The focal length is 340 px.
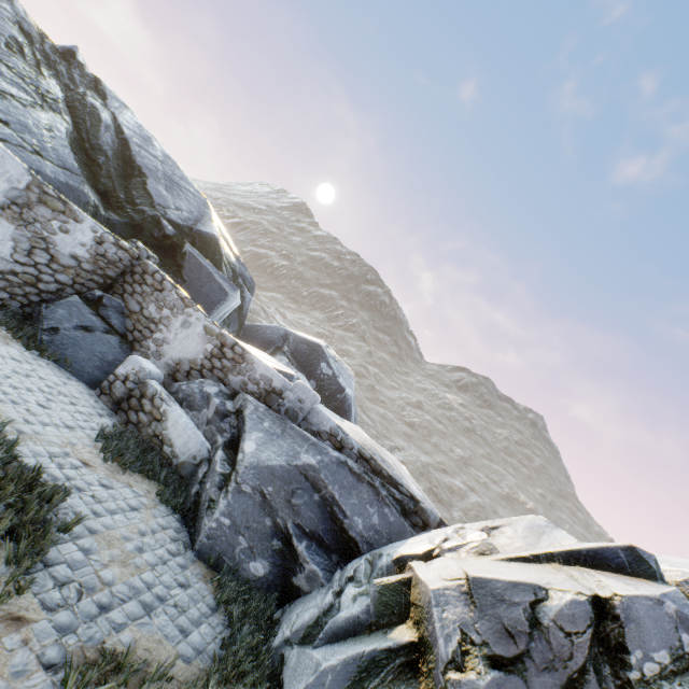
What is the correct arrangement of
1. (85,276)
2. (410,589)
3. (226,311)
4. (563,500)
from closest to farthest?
1. (410,589)
2. (85,276)
3. (226,311)
4. (563,500)

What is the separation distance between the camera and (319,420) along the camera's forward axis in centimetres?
822

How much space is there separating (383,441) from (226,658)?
37210mm

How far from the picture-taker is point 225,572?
5602 mm

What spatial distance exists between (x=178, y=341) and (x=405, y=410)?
53.7 meters

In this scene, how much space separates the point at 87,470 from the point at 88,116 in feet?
43.8

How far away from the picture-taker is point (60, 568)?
3811 millimetres

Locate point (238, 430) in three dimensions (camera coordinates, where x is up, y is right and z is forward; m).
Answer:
(-1.84, -2.28, 7.42)

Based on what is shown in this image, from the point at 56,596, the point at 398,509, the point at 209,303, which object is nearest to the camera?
the point at 56,596

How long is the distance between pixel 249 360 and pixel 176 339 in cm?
208

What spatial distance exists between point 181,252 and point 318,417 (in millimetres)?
8329

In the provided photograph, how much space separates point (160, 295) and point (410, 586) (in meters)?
8.83

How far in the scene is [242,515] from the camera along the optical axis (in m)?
6.07

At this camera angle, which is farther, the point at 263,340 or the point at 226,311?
the point at 263,340

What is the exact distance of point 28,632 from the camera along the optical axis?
3098 millimetres

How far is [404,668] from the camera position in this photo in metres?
4.10

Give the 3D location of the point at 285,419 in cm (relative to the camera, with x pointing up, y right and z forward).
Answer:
(-166, -130, 764)

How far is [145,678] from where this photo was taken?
3.35 meters

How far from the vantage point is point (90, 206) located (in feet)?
33.4

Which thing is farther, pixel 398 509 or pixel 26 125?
pixel 26 125

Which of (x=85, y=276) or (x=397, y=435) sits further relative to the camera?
(x=397, y=435)

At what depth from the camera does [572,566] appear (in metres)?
4.74

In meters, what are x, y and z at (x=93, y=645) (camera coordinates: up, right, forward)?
(-2.96, -2.48, 3.39)
